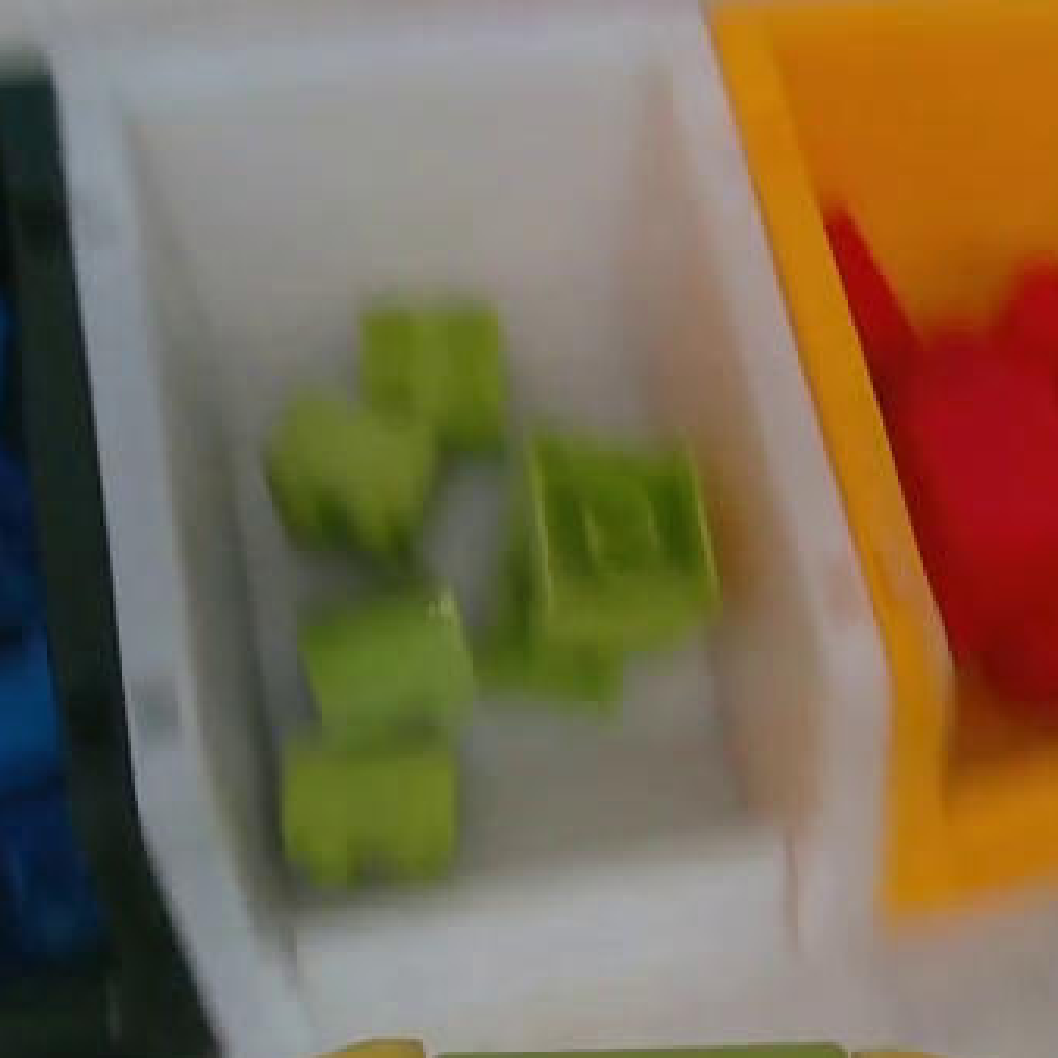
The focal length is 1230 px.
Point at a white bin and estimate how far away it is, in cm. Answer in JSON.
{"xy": [527, 158], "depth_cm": 25.6}
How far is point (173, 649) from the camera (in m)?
0.191
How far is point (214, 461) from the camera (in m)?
0.252
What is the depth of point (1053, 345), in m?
0.276
